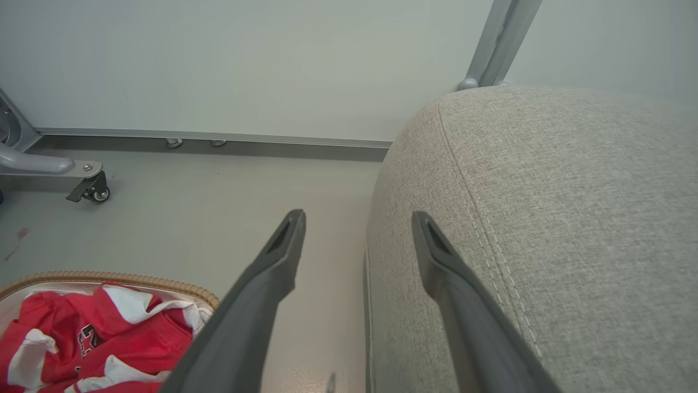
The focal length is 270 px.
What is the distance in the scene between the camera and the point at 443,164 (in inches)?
8.23

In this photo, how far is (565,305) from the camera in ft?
0.394

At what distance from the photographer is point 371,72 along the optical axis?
506 millimetres

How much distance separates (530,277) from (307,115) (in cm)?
51.9

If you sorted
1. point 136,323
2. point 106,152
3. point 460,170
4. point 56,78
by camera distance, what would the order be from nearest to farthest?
point 460,170
point 136,323
point 56,78
point 106,152

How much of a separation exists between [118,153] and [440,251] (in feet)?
2.739

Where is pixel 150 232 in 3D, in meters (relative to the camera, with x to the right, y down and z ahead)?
(-0.384, 0.072, 0.508)

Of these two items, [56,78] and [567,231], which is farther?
[56,78]

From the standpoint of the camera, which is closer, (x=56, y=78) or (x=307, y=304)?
(x=307, y=304)

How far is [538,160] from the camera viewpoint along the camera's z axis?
177mm

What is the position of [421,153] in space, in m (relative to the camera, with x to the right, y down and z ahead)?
(0.065, -0.038, 0.236)

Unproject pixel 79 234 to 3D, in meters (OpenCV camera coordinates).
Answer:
(-0.520, 0.076, 0.492)

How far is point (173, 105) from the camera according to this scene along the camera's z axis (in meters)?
0.543

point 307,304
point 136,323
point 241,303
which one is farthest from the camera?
point 307,304

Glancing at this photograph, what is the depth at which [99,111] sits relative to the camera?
54.6 cm

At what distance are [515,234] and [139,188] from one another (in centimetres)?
70.4

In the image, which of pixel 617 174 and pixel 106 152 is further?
pixel 106 152

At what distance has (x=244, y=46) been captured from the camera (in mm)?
465

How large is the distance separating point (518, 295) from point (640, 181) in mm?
112

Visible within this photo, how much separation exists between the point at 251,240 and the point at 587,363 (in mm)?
498

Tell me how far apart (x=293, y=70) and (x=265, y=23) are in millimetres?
86

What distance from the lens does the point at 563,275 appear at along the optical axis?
5.03 inches

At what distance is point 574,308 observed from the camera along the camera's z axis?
0.386 feet
